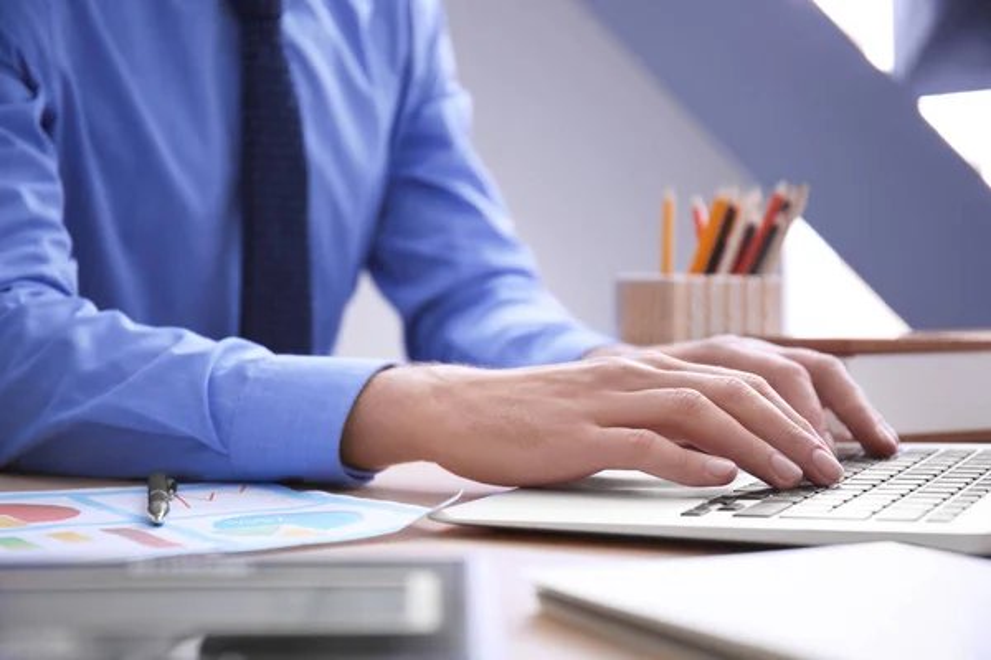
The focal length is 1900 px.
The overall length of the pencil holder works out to 95 millimeters.
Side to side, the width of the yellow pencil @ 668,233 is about 7 millimeters.
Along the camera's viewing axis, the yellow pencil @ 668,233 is 1181 millimeters out.
